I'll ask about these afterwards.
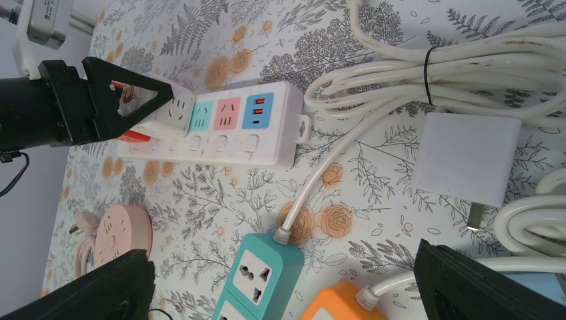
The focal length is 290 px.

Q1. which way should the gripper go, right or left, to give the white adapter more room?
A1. right

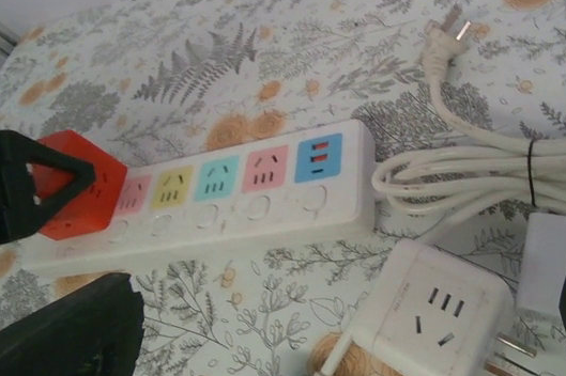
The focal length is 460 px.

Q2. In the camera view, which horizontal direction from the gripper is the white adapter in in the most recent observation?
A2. right

